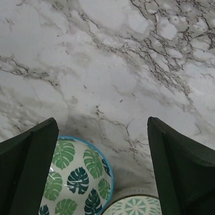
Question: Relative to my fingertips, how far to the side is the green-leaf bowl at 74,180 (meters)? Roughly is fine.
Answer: The lateral shift required before the jaws line up with the green-leaf bowl at 74,180 is 0.05 m left.

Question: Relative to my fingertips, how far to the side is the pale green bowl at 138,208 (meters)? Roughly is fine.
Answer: The lateral shift required before the jaws line up with the pale green bowl at 138,208 is 0.05 m right.

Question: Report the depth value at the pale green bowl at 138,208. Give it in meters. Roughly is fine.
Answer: Relative to the camera, the pale green bowl at 138,208 sits at a depth of 0.30 m.

